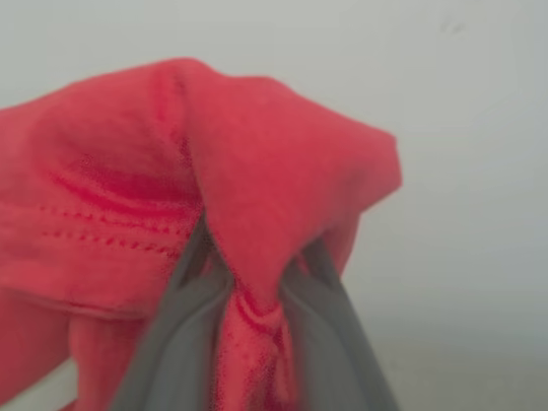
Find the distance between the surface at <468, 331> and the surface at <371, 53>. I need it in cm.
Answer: 35.4 centimetres.
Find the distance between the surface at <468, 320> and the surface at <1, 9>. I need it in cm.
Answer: 60.7 centimetres.
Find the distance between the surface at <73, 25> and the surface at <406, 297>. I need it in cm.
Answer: 46.3 centimetres.
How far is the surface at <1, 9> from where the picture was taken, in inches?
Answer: 18.5 inches.
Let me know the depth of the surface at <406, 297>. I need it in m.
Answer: 0.583 metres.
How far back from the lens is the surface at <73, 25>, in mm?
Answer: 470 millimetres.
